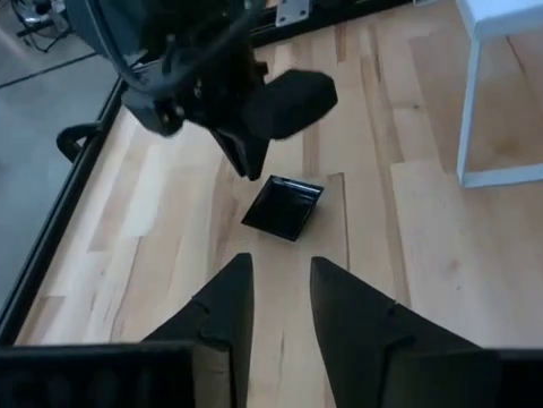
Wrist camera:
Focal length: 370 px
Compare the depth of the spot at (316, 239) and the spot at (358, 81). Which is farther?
spot at (358, 81)

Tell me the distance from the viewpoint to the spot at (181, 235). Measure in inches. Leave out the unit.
15.5

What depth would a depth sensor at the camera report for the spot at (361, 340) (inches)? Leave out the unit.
2.8

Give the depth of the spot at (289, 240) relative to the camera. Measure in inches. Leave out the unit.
13.7

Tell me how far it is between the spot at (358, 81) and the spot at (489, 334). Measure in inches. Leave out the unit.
12.2

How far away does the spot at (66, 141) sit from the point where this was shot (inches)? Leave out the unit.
21.4

